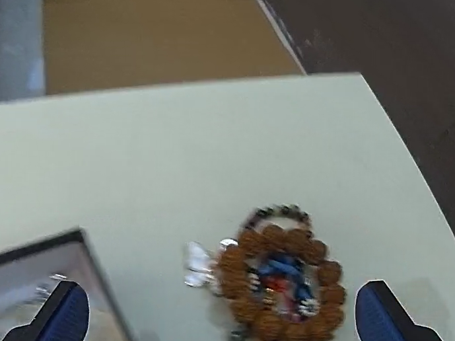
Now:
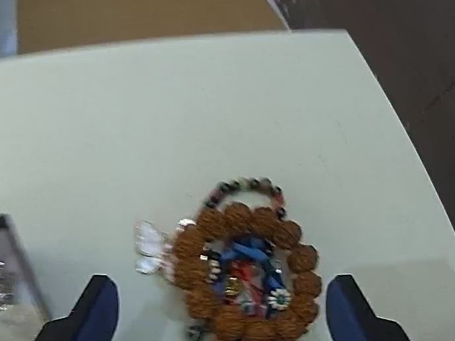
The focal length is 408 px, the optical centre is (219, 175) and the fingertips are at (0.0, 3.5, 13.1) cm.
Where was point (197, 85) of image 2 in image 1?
[232, 124]
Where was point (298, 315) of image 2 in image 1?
[327, 320]
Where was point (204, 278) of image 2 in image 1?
[247, 288]
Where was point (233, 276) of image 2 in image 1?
[269, 288]
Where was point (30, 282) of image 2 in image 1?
[102, 290]
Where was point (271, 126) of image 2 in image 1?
[297, 160]
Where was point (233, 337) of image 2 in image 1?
[272, 337]
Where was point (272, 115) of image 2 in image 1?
[298, 151]
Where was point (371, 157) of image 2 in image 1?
[385, 186]
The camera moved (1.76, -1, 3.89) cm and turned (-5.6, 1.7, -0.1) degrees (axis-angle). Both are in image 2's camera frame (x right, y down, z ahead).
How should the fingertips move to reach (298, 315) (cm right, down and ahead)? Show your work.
Same point in image 1: (327, 320)
Lens distortion: significant, but it mostly cancels in the depth
Without the rotation = (327, 320) rotated by (5.6, -1.7, 0.1) degrees = (311, 276)
Parallax in y = 276 - 315 = -39 px
Pixels from centre = 276 - 175 = 101 px
Depth = (focal length * move down - pixels from centre * move ahead) / parallax = (408 * (-1) - 101 * 3.89) / (-39) = (-408 - 392.89) / (-39) = -800.89 / (-39) = 20.5 cm
Right of the camera ≈ 4.2 cm
Down from the camera ≈ 7.4 cm
From the fingertips = (right, down, depth) - fingertips = (4.2, 7.4, 20.5) - (0.0, 3.5, 13.1) = (4.2, 3.9, 7.4) cm
Between the fingers? no
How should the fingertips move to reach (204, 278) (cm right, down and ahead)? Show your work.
Same point in image 1: (247, 288)
Lens distortion: small
Without the rotation = (247, 288) rotated by (5.6, -1.7, 0.1) degrees = (234, 246)
Parallax in y = 246 - 278 = -32 px
Pixels from centre = 246 - 175 = 71 px
Depth = (focal length * move down - pixels from centre * move ahead) / parallax = (408 * (-1) - 71 * 3.89) / (-32) = (-408 - 276.19) / (-32) = -684.19 / (-32) = 21.4 cm
Right of the camera = (x - centre x) * depth / focal length = (204 - 219) * 21.4 / 408 = -0.8 cm
Down from the camera = (y - centre y) * depth / focal length = (278 - 175) * 21.4 / 408 = 5.4 cm
From the fingertips = (right, down, depth) - fingertips = (-0.8, 5.4, 21.4) - (0.0, 3.5, 13.1) = (-0.8, 1.9, 8.3) cm
Between the fingers? no
